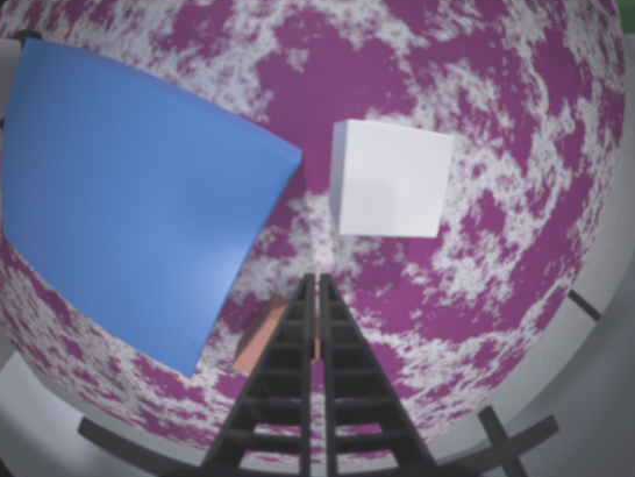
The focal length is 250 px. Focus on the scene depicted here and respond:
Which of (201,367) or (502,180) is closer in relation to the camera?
(502,180)

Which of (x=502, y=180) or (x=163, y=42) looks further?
(x=502, y=180)

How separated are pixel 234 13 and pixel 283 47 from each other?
0.119 ft

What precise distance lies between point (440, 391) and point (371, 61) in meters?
0.33

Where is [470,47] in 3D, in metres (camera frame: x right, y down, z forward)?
(0.090, -0.114, 0.094)

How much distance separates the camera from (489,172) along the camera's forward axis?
0.418 ft

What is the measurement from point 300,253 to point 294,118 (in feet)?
0.25

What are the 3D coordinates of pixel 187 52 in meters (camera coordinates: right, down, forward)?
(-0.070, -0.098, 0.092)

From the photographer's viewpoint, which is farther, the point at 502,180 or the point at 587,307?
the point at 587,307

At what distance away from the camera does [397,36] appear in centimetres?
9.4

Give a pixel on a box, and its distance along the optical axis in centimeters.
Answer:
[134, 196], 7.1 centimeters

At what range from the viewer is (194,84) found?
10.0 cm

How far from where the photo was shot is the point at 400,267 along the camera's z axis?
0.498 ft

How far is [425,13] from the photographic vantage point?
0.09 meters

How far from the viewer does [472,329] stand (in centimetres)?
18.8

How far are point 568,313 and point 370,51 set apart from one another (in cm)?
285.8

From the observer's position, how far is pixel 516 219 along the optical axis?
14.3 cm

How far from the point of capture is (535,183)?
0.13m

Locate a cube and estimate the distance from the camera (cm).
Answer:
(387,179), 8.5 cm
